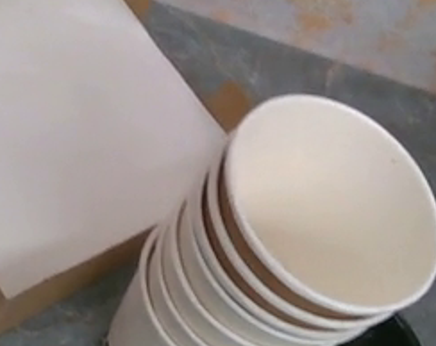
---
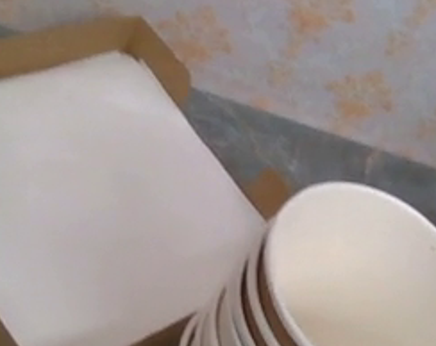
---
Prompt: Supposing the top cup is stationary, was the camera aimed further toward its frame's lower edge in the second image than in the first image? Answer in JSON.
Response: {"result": "no"}

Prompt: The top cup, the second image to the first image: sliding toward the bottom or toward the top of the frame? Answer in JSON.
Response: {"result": "toward the top"}

